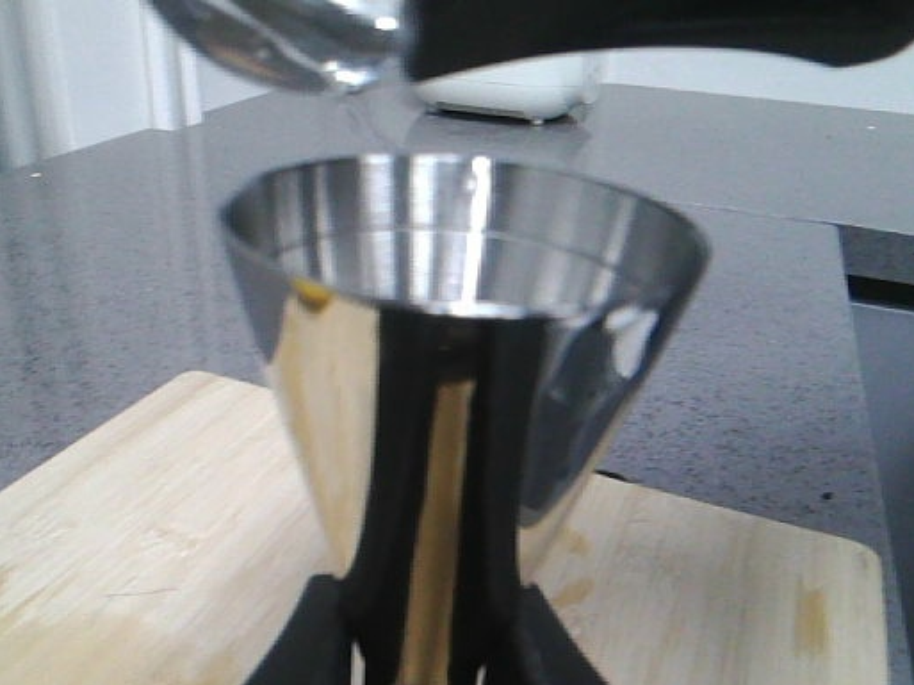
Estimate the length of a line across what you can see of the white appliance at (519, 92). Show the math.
Real span ≈ 19.3 cm
Edge pixels: (431, 107), (600, 80)
Apparent span = √((600 − 431)² + (107 − 80)²) = 171 px
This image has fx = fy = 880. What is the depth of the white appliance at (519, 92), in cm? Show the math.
Depth = focal length × real span / apparent span = 880 × 19.3 / 171 = 99.3 cm
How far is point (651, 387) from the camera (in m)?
0.435
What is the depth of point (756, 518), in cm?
31.3
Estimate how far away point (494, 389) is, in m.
0.073
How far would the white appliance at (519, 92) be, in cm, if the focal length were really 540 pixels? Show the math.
Depth = focal length × real span / apparent span = 540 × 19.3 / 171 = 60.9 cm
